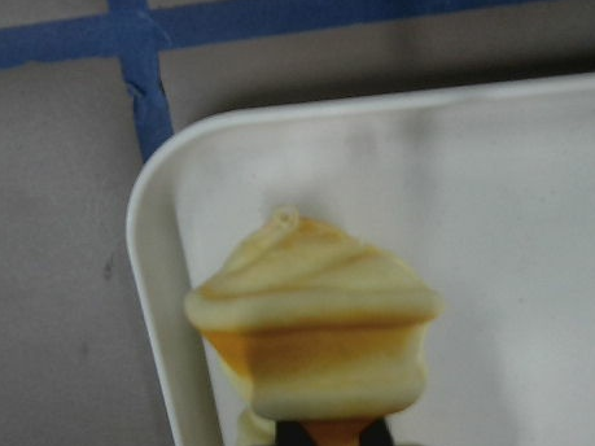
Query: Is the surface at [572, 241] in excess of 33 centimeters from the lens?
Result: Nope.
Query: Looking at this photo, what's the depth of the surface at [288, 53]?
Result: 14.7 centimeters.
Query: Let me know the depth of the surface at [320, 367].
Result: 13.2 centimeters.
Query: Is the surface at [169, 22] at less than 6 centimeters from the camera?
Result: Nope.
